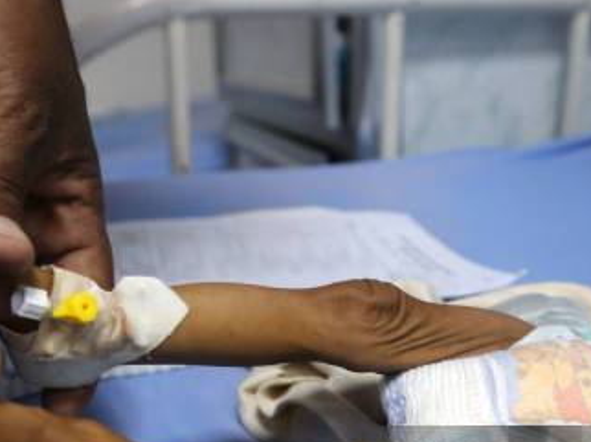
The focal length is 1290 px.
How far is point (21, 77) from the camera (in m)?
0.497
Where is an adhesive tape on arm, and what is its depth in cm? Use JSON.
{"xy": [98, 338], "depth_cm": 47.3}
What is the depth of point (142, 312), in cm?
48.3
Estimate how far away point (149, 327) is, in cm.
48.2
